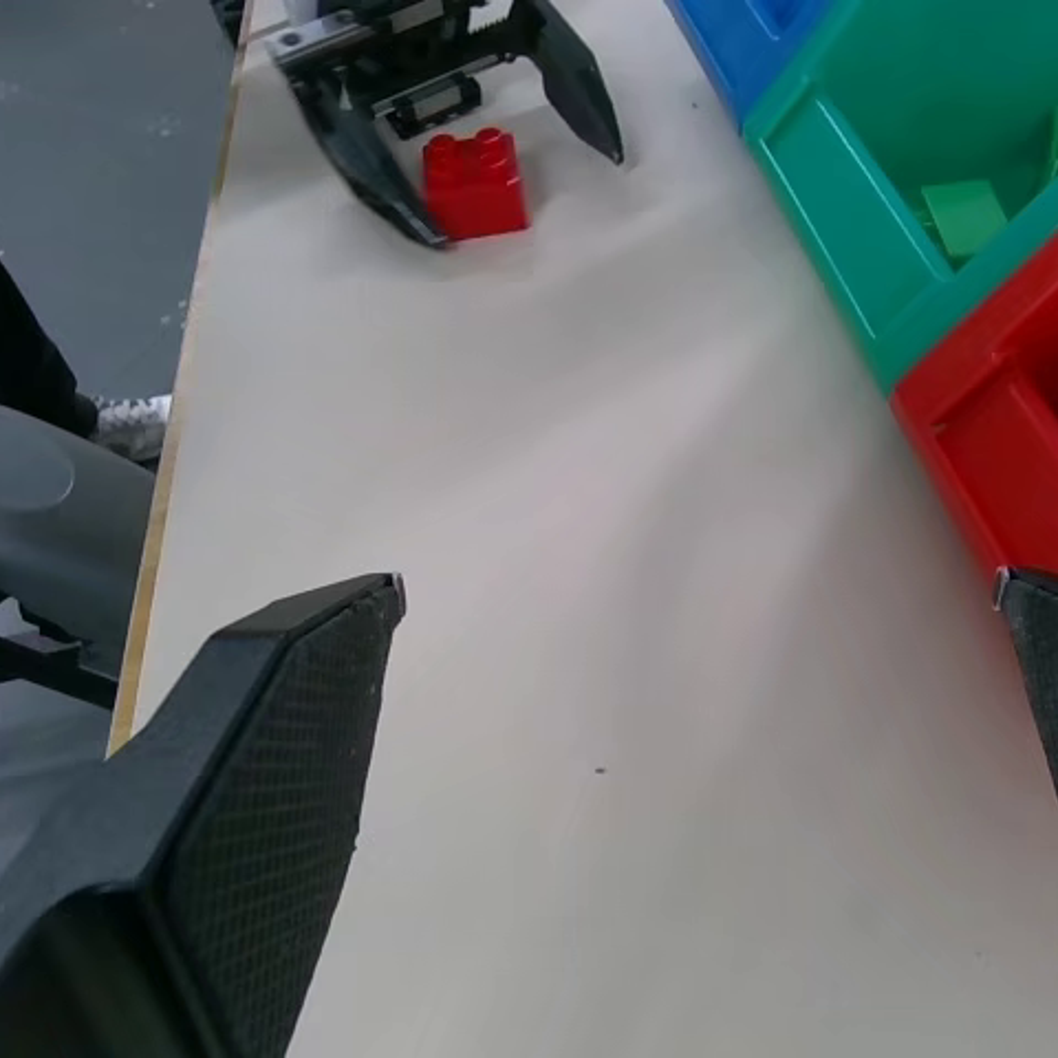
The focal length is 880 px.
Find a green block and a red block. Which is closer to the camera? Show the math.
Green block: at (966, 210), depth ≈ 23.6 cm
Red block: at (470, 175), depth ≈ 28.1 cm
Comparison: 23.6 < 28.1
Answer: green block
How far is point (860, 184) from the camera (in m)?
0.229
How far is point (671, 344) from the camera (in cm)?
26.0
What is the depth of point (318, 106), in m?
0.292
